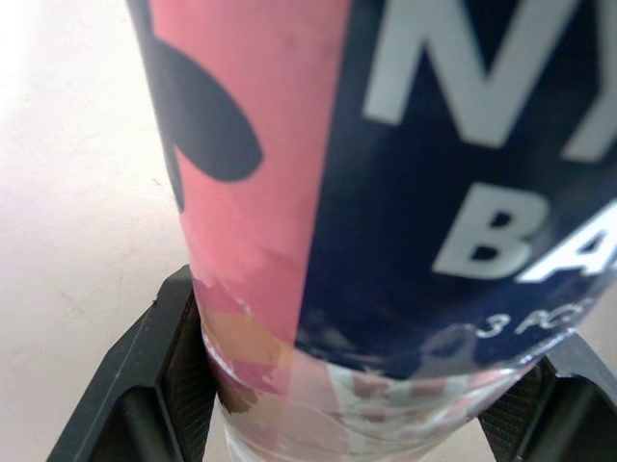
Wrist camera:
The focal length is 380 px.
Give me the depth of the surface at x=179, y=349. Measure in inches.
It's about 2.4 inches away.

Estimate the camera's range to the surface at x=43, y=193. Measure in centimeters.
That's 12.2 centimeters.

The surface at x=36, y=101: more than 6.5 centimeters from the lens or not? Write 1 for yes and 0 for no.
1

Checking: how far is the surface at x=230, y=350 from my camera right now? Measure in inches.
2.4 inches, roughly.

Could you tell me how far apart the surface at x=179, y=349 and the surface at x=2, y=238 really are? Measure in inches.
Looks like 3.6 inches.

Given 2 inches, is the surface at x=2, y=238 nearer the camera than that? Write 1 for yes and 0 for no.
0

